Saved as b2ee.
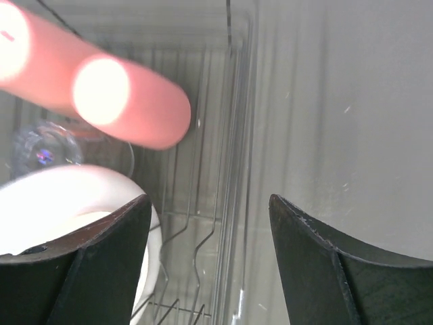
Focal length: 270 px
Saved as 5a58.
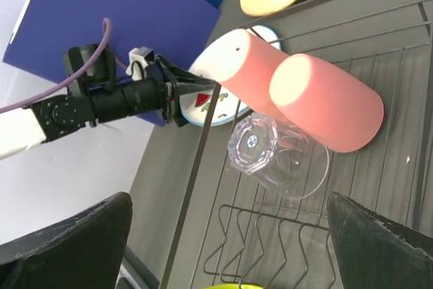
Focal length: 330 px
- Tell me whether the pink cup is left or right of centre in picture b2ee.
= left
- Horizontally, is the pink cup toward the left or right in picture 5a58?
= right
